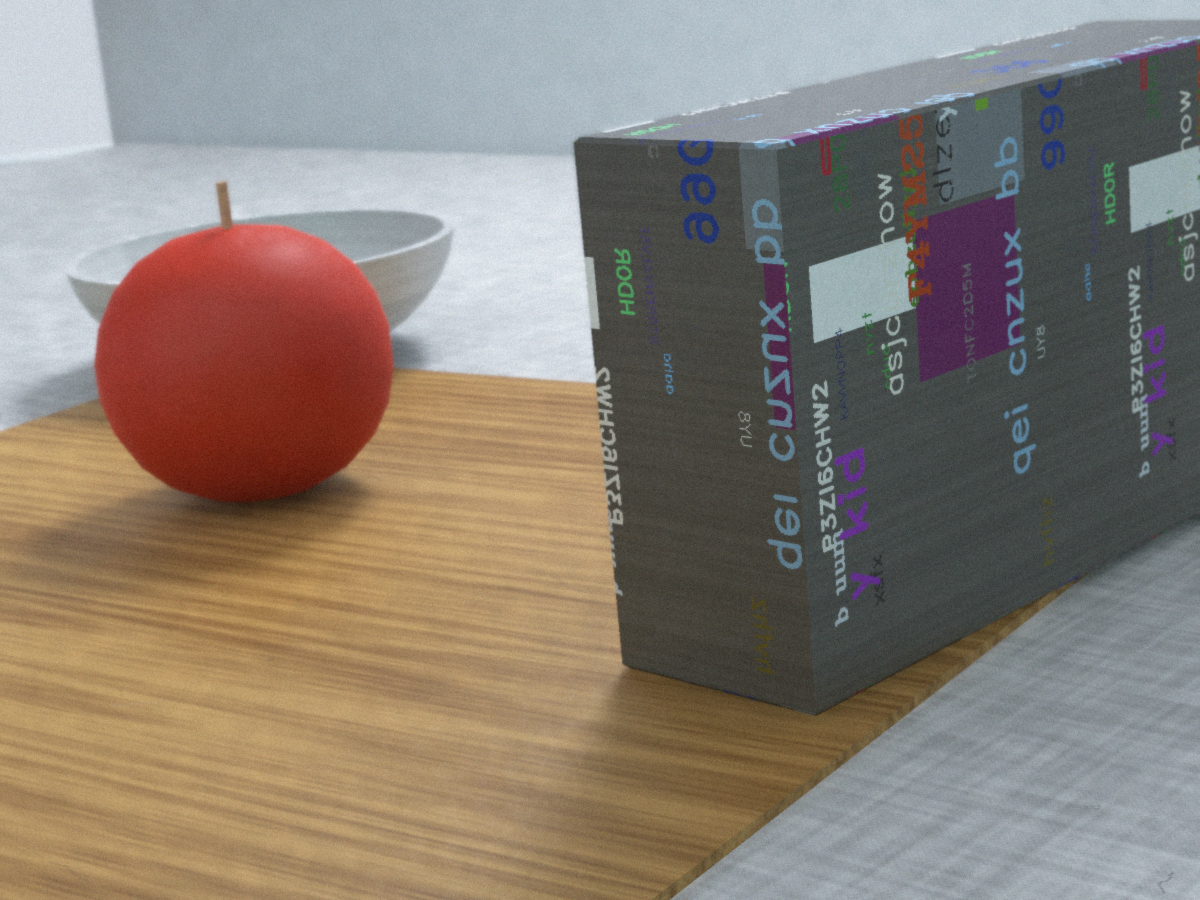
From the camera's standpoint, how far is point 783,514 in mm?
343

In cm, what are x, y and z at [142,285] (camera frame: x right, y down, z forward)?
(-9.7, -3.5, 47.6)

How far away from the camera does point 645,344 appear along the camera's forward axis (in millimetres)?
354

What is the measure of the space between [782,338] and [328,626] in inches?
4.73

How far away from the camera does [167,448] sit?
18.66 inches

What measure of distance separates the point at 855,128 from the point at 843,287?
0.94 inches

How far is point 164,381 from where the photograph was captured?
46.7cm

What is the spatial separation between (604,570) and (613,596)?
0.016 m

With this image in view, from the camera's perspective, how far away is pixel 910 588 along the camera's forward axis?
36.3cm

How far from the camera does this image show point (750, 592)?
35.2 cm

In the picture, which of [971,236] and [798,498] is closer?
[798,498]

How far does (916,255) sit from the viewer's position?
1.158ft

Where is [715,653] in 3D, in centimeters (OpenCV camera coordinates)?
(1.9, 3.3, 36.1)

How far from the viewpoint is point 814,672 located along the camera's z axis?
347mm

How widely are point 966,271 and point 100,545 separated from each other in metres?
0.206

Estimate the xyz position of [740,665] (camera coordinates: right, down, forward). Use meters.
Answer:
(0.022, 0.034, 0.358)

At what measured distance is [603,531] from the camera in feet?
1.486

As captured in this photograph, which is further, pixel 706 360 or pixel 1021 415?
pixel 1021 415

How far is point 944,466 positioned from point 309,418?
15.9 cm

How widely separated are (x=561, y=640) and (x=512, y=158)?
644 mm
